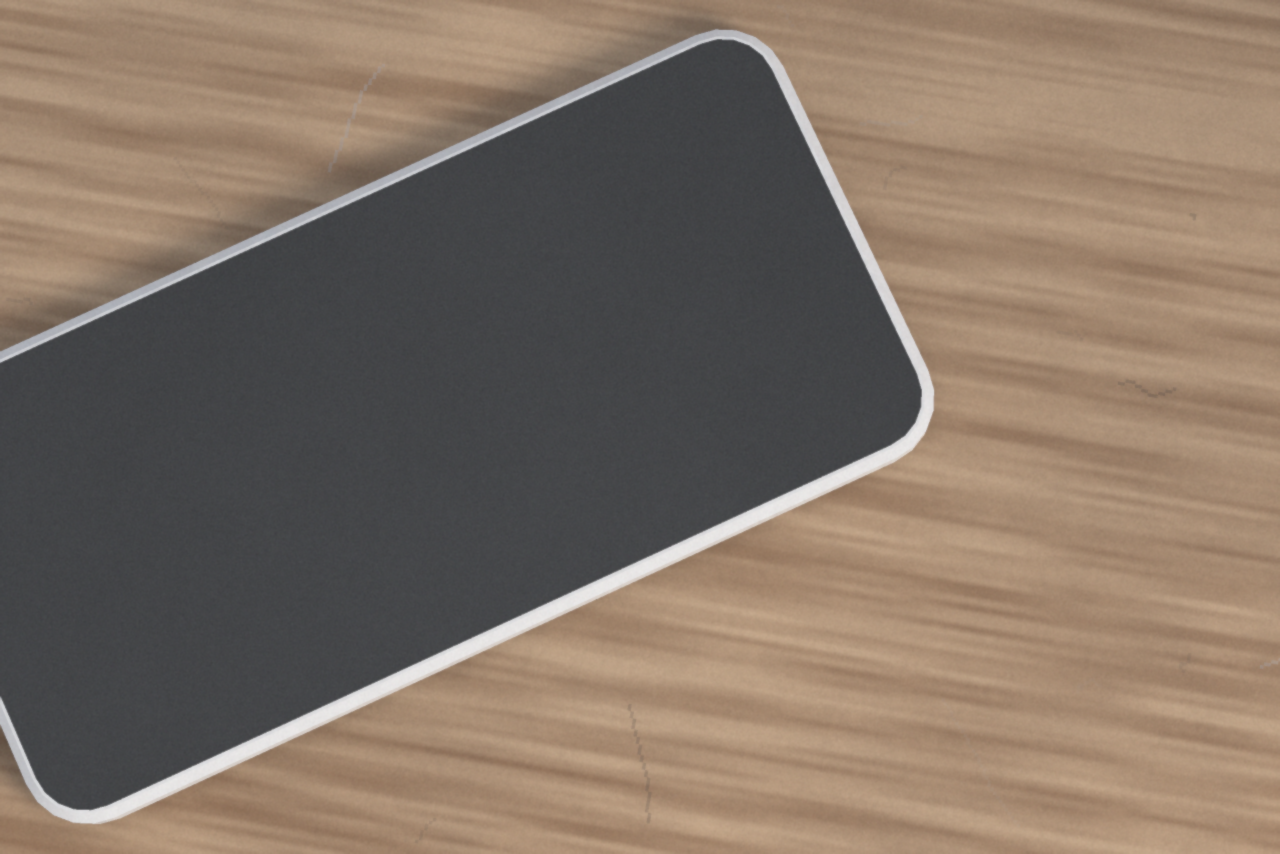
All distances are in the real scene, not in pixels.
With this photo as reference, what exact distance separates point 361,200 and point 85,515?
0.067 m

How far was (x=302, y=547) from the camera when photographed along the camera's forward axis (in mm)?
565

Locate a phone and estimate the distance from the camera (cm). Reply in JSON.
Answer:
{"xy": [432, 422], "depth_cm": 56.7}

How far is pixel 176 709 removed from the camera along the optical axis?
0.562m

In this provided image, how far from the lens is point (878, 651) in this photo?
568mm

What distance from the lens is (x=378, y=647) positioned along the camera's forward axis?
0.563 m

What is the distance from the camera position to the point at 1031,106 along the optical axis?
58.0 centimetres

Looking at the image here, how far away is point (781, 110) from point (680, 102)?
16mm

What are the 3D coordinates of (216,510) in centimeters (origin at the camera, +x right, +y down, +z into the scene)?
(-6.7, 1.3, 56.6)

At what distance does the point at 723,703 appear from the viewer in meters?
0.568

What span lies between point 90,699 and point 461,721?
5.9 cm

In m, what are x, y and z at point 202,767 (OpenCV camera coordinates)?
(-0.069, 0.054, 0.561)

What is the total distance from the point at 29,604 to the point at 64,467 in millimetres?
22

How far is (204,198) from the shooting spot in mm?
582

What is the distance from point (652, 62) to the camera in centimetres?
57.4
